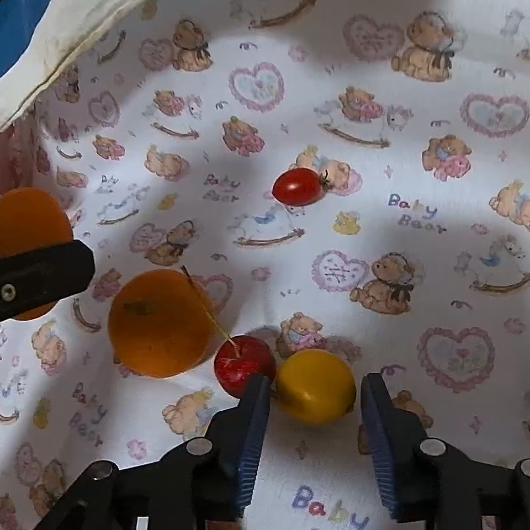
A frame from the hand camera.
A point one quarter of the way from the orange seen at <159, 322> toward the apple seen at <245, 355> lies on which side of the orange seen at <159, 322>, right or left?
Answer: Right.
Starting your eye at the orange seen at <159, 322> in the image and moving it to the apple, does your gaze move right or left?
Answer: Right.
